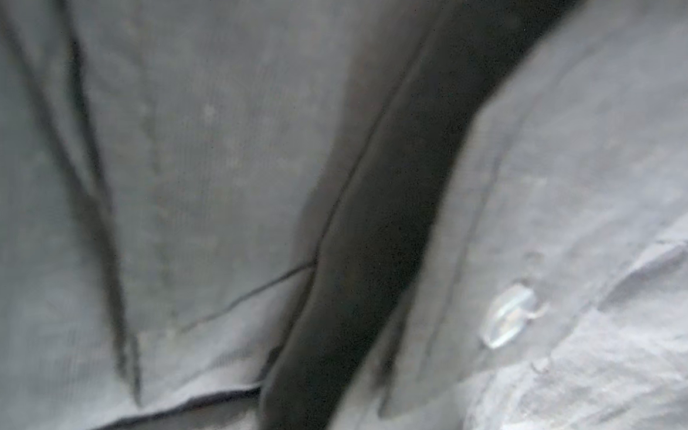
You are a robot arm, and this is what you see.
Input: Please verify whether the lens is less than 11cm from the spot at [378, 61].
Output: Yes
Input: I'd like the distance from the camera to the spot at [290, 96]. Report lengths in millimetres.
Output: 45mm
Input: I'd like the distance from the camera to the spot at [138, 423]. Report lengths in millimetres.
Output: 67mm
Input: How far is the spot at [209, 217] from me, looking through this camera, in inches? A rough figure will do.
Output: 2in
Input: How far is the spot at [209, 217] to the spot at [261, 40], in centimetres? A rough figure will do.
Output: 2cm
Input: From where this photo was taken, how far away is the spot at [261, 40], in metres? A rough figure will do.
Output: 0.04m
